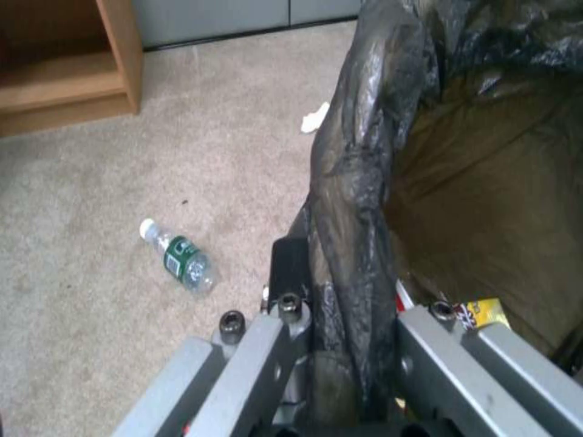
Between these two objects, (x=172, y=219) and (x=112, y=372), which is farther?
(x=172, y=219)

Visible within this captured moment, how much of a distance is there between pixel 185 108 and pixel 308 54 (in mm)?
504

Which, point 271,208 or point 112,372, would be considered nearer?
point 112,372

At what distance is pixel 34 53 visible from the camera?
100.3cm

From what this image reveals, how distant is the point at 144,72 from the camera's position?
3.564ft

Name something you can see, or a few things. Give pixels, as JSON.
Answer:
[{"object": "clear bottle", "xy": [181, 257]}]

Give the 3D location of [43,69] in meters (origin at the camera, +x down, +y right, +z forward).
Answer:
(-0.361, -0.804, 0.954)

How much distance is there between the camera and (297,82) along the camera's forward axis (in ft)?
3.457

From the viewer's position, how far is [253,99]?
3.251 ft

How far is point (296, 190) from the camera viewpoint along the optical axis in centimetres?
76.2

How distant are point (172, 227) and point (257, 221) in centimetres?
20.2

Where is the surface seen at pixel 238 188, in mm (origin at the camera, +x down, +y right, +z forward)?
(-58, -137, 763)

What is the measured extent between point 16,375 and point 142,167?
0.440 m

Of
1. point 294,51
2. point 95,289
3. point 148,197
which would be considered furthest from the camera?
point 294,51

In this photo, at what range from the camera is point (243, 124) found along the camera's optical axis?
3.002ft

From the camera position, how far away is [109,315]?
0.597 m

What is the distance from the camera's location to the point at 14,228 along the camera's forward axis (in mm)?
704

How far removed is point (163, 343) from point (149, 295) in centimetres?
9.7
